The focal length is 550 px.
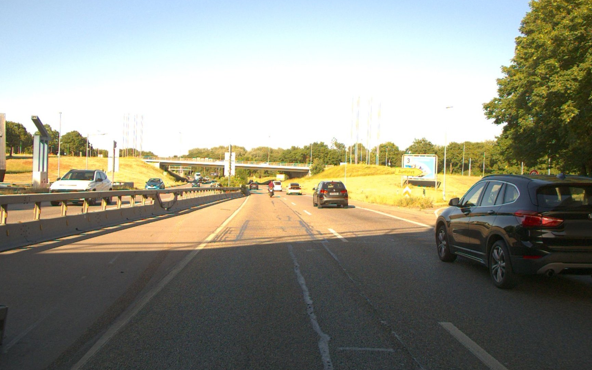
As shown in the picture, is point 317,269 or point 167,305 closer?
point 167,305

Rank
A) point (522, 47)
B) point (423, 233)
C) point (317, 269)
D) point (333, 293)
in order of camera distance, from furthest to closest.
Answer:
point (522, 47)
point (423, 233)
point (317, 269)
point (333, 293)

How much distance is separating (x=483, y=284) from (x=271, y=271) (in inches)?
133

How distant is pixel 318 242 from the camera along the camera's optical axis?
14.0 metres

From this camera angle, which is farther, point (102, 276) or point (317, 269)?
point (317, 269)

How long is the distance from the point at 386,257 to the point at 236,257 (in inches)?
119

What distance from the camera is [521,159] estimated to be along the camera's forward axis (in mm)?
40320

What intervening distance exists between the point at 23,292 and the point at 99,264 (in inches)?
95.9

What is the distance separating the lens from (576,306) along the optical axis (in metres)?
6.94

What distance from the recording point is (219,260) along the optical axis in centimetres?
1065

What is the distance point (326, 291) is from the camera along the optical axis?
7686 mm

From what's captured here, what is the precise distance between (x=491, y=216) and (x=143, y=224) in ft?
36.8

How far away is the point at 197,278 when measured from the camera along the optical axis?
8584mm

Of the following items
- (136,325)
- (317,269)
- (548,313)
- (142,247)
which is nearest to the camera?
(136,325)

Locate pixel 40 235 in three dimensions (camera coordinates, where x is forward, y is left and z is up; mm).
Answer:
(11493, 5342, -1017)

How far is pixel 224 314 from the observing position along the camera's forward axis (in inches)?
252

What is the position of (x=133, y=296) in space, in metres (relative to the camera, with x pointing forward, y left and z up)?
(7.23, 2.14, -1.39)

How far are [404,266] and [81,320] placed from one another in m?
5.95

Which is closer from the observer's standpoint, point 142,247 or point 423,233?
point 142,247

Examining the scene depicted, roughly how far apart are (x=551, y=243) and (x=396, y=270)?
3.29 metres

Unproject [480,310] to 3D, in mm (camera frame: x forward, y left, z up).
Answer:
(6705, -2224, -1441)

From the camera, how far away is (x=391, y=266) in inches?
394

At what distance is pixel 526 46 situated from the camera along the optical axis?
23742 millimetres
